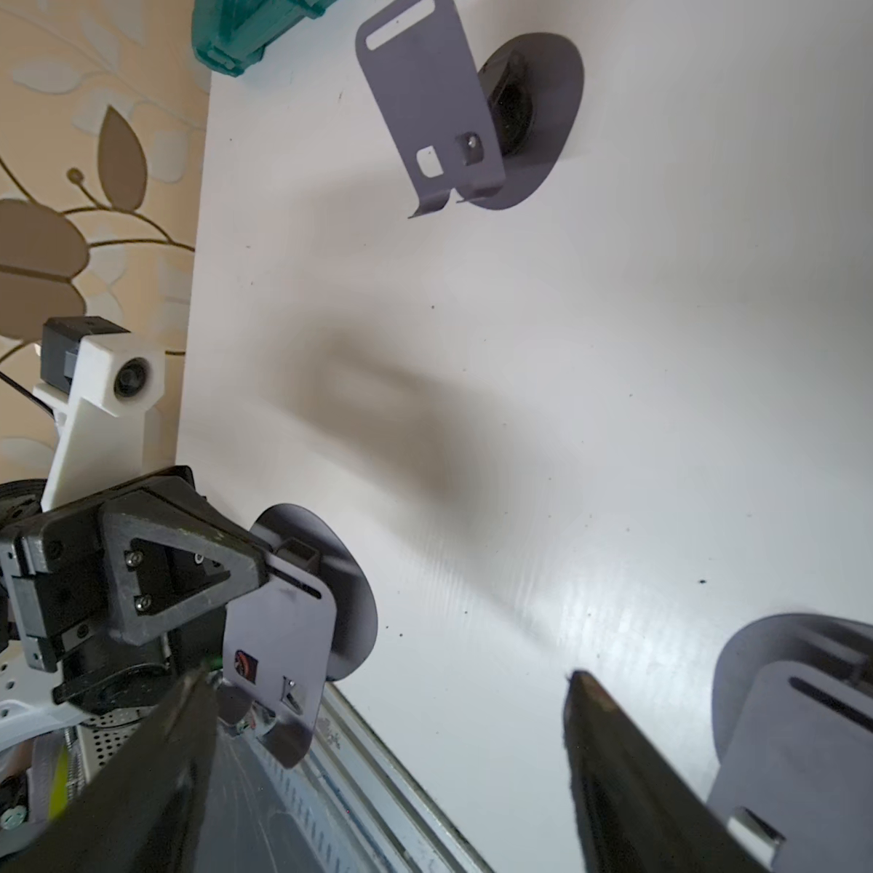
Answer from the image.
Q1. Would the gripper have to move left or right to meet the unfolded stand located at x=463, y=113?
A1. right

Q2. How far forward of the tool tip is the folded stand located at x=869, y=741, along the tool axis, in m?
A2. 0.031 meters

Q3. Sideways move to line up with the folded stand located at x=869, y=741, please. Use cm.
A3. right by 14.5 centimeters

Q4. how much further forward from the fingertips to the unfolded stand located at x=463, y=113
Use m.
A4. 0.194 meters

